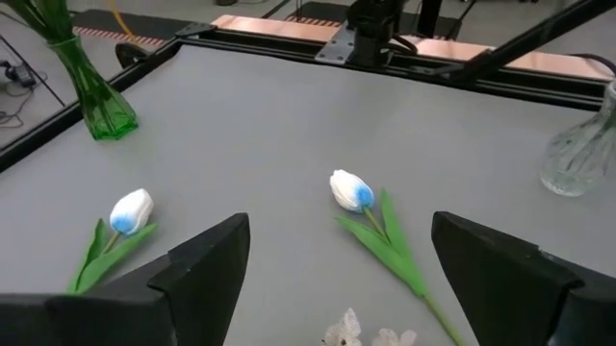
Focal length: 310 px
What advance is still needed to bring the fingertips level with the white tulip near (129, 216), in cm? 17.0
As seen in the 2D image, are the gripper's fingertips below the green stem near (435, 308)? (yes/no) No.
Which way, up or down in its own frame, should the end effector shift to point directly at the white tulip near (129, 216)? down
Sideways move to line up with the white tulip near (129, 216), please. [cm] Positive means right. -18.5
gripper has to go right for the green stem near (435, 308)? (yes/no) Yes.
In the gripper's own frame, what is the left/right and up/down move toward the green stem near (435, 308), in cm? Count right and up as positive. [8.9, -12.9]
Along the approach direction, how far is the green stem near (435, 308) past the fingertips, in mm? 100
